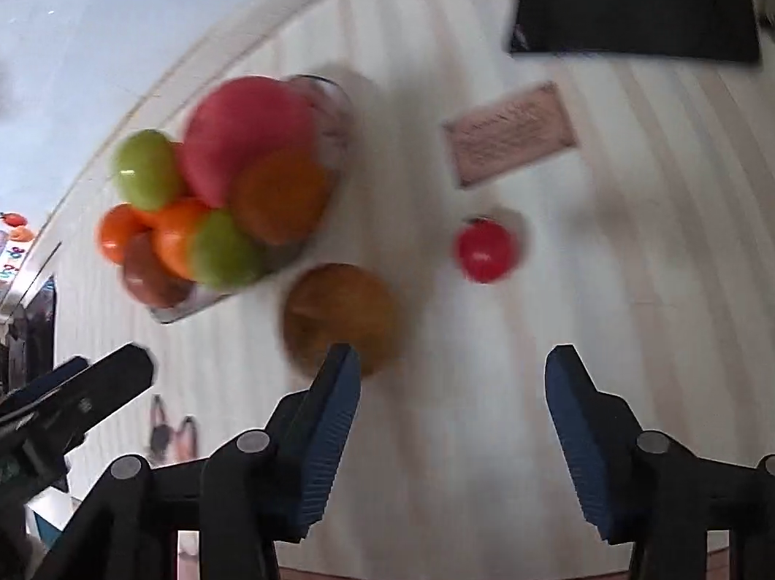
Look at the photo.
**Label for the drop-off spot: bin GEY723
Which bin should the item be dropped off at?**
Bin GEY723

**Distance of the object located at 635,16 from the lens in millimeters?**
228

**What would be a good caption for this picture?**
A robot gripper hovers over a table with colourful fruit and a few other small items.

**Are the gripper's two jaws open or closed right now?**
Open

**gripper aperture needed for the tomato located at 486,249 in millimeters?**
32

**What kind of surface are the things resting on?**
They are on a pale surface with soft, light brown wood-like streaks.

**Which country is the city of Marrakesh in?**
Morocco

